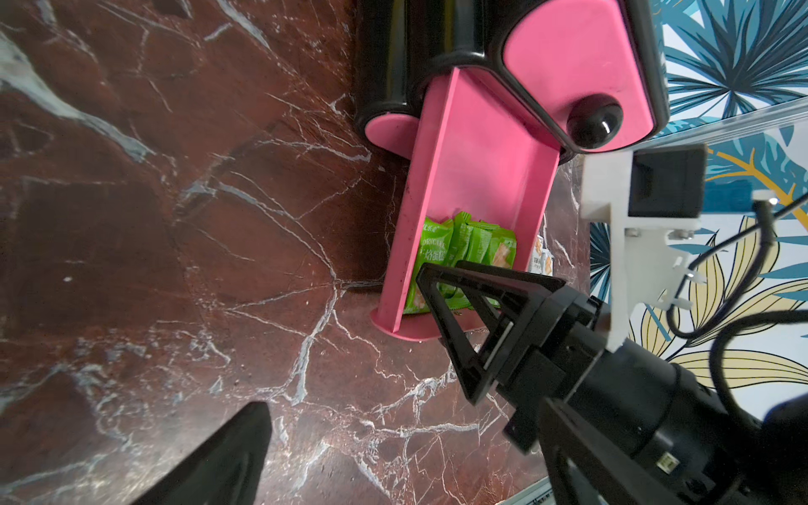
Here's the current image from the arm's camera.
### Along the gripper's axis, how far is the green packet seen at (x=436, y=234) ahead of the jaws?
5 inches

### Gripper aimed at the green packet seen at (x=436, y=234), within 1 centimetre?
No

